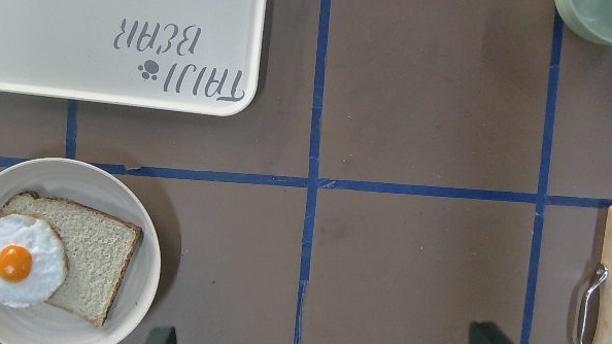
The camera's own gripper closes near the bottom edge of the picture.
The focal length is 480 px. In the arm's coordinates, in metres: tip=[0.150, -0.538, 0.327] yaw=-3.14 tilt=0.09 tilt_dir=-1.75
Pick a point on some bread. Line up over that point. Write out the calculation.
Bread: at (100, 242)
Going straight down, the gripper lands at: (292, 218)
Gap right in the image: about -0.188 m
Gap up in the image: about -0.018 m
Image right, in the arm's axes = (cos(yaw), sin(yaw)) = (cos(-3.14), sin(-3.14)) = (-1.000, -0.002)
Image up, in the arm's axes = (-sin(yaw), cos(yaw)) = (0.002, -1.000)
Move = gap right * image right + gap up * image up = -0.188 * (-1.000, -0.002) + (-0.018) * (0.002, -1.000) = (0.188, 0.018) m
Goal = tip + move = (0.150, -0.538) + (0.188, 0.018) = (0.338, -0.520) m
Distance to move = sqrt(0.188^2 + 0.018^2) = 0.189 m
Lined up before moving (within 0.02 m)? 0.189 >= 0.02, so no
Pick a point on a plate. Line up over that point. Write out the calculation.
Plate: at (42, 332)
Going straight down, the gripper lands at: (292, 218)
Gap right in the image: about -0.253 m
Gap up in the image: about -0.111 m
Image right, in the arm's axes = (cos(yaw), sin(yaw)) = (cos(-3.14), sin(-3.14)) = (-1.000, -0.002)
Image up, in the arm's axes = (-sin(yaw), cos(yaw)) = (0.002, -1.000)
Move = gap right * image right + gap up * image up = -0.253 * (-1.000, -0.002) + (-0.111) * (0.002, -1.000) = (0.253, 0.112) m
Goal = tip + move = (0.150, -0.538) + (0.253, 0.112) = (0.403, -0.426) m
Distance to move = sqrt(0.253^2 + 0.112^2) = 0.277 m
Lined up before moving (within 0.02 m)? 0.277 >= 0.02, so no
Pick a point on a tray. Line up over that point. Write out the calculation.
Tray: at (104, 8)
Going straight down, the gripper lands at: (292, 218)
Gap right in the image: about -0.183 m
Gap up in the image: about 0.212 m
Image right, in the arm's axes = (cos(yaw), sin(yaw)) = (cos(-3.14), sin(-3.14)) = (-1.000, -0.002)
Image up, in the arm's axes = (-sin(yaw), cos(yaw)) = (0.002, -1.000)
Move = gap right * image right + gap up * image up = -0.183 * (-1.000, -0.002) + 0.212 * (0.002, -1.000) = (0.183, -0.212) m
Goal = tip + move = (0.150, -0.538) + (0.183, -0.212) = (0.333, -0.750) m
Distance to move = sqrt(0.183^2 + (-0.212)^2) = 0.280 m
Lined up before moving (within 0.02 m)? 0.280 >= 0.02, so no
